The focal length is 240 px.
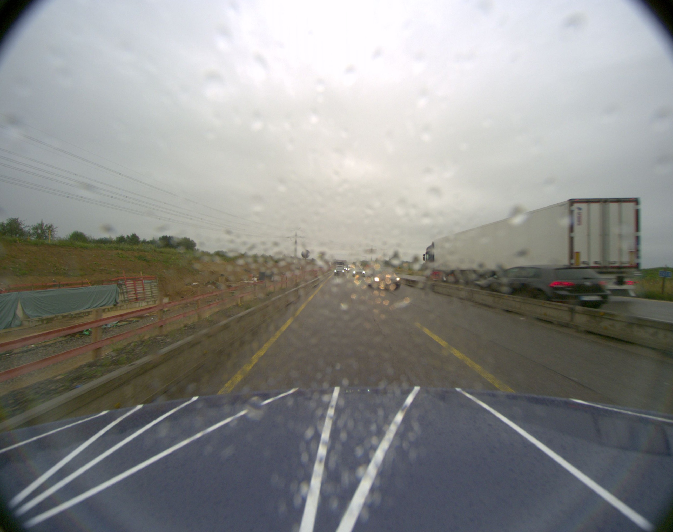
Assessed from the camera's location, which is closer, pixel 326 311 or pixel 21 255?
pixel 326 311

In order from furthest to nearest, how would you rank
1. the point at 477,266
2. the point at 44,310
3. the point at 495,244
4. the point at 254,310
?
the point at 44,310
the point at 477,266
the point at 495,244
the point at 254,310

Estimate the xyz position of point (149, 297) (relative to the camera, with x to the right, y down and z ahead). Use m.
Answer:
(-27.32, 4.12, 34.29)

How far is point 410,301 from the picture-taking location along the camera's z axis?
10.5 metres

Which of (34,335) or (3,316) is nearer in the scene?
(34,335)

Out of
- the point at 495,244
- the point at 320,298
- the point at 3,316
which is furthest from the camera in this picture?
the point at 3,316

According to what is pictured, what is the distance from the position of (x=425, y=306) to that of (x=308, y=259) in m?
12.6

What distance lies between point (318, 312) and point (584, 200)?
423 inches

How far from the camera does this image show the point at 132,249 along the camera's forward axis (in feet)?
140

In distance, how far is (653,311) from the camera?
5.04 meters

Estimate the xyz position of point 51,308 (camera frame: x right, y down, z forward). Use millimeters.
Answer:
(-27881, 3907, 23029)

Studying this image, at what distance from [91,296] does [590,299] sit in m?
40.1

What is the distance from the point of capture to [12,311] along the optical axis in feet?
66.8

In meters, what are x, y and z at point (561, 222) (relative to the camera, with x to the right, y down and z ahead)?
(9.23, -1.91, 9.75)

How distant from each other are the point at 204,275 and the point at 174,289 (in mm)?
10563

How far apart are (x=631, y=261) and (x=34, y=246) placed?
50.9m

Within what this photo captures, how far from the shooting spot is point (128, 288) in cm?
3114

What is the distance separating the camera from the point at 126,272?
35.2 metres

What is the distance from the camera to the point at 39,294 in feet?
73.6

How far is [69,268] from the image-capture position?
2857 cm

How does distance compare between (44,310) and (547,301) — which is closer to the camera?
(547,301)

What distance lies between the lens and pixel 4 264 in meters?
23.8

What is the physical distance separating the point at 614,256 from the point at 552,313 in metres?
4.69
